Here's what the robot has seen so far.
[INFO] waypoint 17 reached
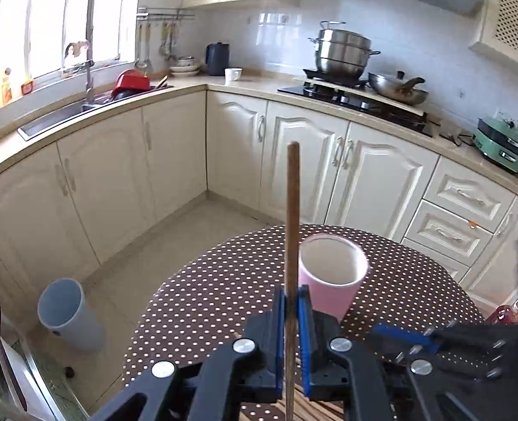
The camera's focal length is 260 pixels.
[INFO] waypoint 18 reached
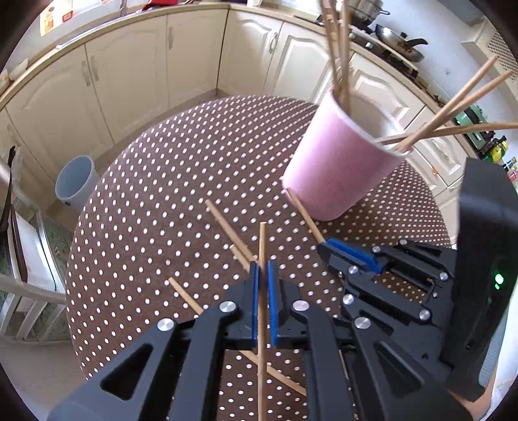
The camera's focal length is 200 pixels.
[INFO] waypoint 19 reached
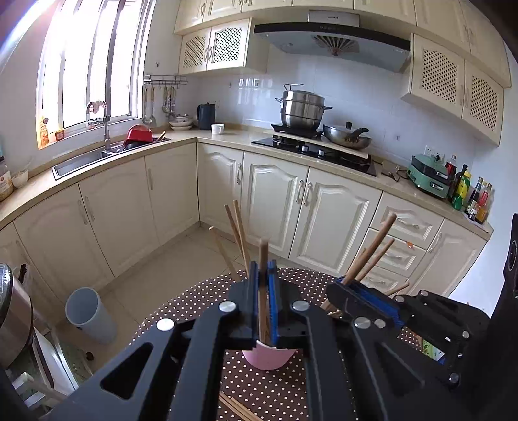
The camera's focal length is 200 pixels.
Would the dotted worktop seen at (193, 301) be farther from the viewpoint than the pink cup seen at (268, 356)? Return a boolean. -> true
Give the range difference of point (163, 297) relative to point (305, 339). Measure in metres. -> approximately 0.97 metres
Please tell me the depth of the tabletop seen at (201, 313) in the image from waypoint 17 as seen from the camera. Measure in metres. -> approximately 0.33 metres
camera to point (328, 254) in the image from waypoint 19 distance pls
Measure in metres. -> approximately 1.16 metres
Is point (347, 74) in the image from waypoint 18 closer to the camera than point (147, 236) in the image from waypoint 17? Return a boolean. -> true
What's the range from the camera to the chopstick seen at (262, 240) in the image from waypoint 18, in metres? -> approximately 0.14 metres
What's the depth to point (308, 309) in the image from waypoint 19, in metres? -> approximately 0.08 metres
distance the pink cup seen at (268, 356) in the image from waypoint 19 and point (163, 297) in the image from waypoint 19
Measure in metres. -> approximately 1.08 metres
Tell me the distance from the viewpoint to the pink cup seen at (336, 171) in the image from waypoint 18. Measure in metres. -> approximately 0.14 metres
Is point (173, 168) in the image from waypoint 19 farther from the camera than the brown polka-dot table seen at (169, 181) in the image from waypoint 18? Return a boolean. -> true
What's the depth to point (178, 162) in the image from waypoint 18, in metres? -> approximately 0.19 metres
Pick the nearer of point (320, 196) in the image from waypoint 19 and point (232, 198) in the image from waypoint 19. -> point (320, 196) in the image from waypoint 19
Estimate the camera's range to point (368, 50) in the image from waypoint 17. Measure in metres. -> approximately 1.04 metres
